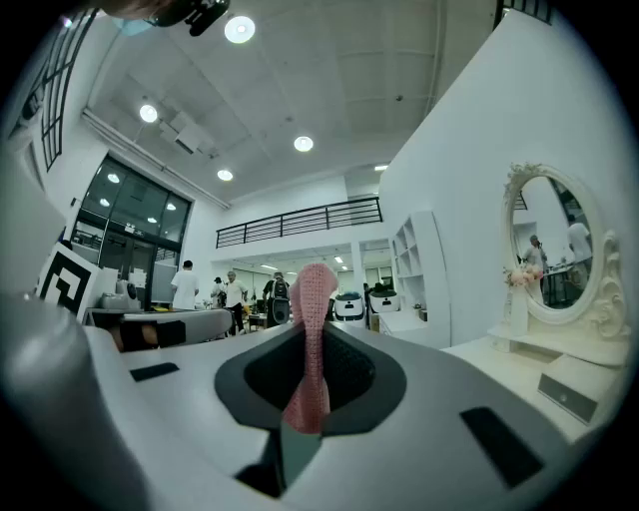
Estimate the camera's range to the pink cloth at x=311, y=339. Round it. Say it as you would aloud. Nine centimetres.
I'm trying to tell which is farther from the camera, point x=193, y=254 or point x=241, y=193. Point x=241, y=193.
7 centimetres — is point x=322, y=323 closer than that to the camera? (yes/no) No.
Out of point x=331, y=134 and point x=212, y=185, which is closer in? Point x=331, y=134.
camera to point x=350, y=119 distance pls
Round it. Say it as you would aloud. Three hundred sixty-three centimetres.
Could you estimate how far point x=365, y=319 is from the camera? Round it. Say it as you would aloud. Two hundred eighty-one centimetres.
